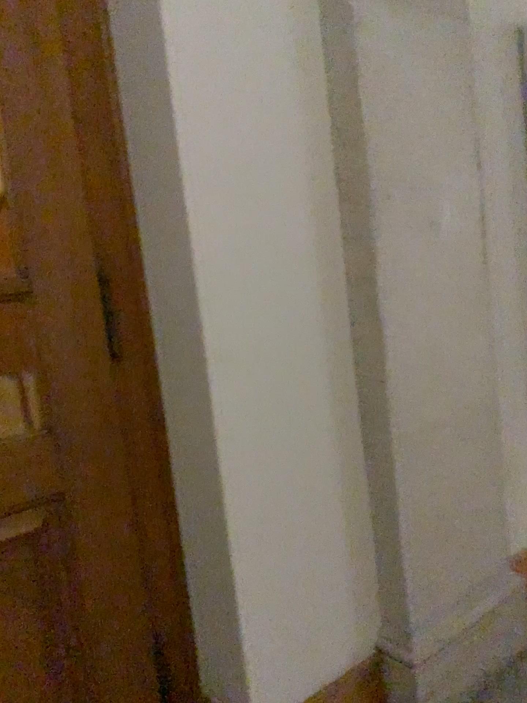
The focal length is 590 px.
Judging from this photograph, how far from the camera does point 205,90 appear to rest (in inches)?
54.5

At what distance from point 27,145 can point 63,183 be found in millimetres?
113

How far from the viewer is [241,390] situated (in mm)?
1475

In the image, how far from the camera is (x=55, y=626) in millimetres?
1434

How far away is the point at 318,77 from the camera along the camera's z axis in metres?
1.59

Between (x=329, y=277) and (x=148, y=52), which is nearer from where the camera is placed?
(x=148, y=52)

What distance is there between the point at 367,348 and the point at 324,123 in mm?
627

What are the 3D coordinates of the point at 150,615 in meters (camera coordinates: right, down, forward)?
(-0.30, 0.74, 1.61)

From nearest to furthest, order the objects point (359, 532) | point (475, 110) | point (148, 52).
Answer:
point (148, 52) → point (359, 532) → point (475, 110)

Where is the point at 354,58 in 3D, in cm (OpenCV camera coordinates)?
(24, -75, 153)

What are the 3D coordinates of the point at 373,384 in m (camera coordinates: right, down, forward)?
(0.31, 0.11, 1.63)

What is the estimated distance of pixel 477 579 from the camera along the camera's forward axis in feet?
6.35

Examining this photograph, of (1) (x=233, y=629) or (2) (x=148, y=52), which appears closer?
(2) (x=148, y=52)

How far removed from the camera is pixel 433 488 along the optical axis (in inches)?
71.1

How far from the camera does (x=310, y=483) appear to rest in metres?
1.63

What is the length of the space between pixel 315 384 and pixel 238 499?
1.26ft

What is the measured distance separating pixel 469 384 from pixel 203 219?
3.48 ft

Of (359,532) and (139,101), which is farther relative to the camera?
(359,532)

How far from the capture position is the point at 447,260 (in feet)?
5.95

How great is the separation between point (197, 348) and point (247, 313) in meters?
0.17

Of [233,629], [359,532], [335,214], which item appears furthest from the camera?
[359,532]

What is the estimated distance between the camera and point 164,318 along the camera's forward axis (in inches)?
57.6

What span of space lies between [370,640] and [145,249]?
4.32ft
